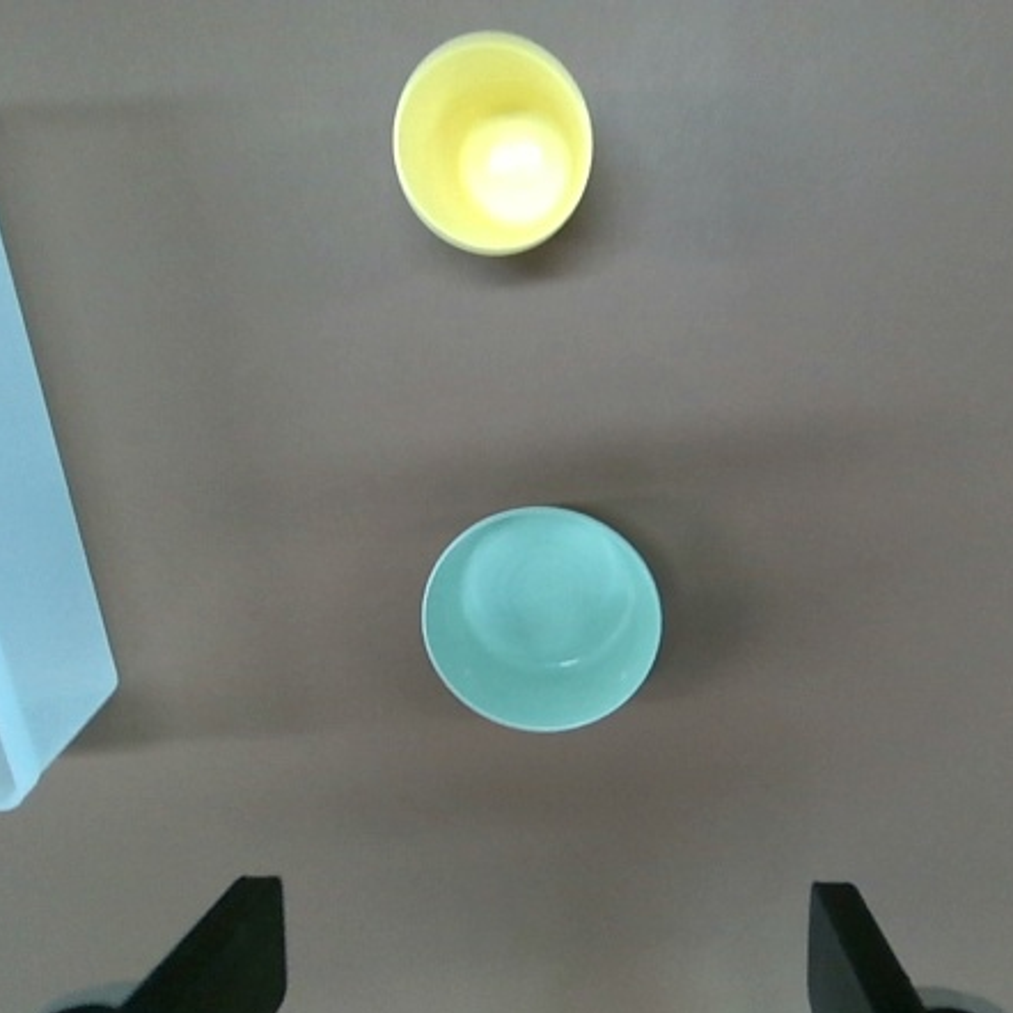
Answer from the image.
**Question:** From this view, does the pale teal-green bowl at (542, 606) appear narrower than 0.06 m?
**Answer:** nope

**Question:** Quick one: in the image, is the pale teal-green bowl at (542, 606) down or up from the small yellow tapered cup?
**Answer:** down

